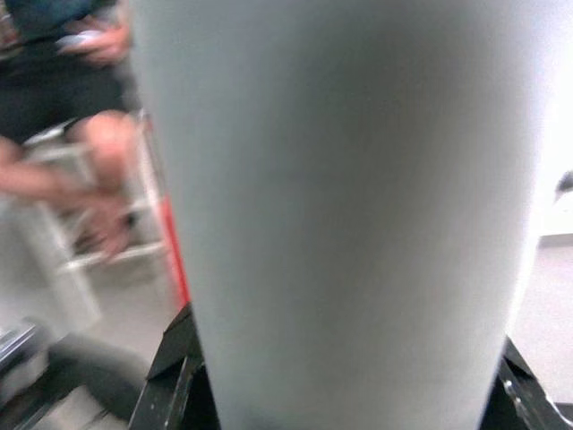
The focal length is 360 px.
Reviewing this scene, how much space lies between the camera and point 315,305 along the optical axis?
0.05m

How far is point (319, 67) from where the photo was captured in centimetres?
3.9

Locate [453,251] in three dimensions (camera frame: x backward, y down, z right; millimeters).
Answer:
(-47, 5, 22)

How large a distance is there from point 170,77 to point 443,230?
3.9 cm

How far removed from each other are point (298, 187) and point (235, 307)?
2.2cm

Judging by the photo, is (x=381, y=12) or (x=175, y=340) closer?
(x=381, y=12)

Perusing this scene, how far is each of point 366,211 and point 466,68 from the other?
0.02 meters

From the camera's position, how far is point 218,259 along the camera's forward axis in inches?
2.05

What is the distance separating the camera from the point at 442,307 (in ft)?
0.17

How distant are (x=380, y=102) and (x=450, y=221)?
1.8 cm

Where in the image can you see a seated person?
(81,134)

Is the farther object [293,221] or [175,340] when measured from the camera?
[175,340]

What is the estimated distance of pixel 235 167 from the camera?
0.04 m

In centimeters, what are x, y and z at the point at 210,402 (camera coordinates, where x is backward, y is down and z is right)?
(-6.6, 3.5, -1.4)

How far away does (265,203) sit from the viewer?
46 mm

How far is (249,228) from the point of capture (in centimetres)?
4.8

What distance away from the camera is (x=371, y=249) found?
0.153 ft

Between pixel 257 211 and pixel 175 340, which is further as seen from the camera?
pixel 175 340
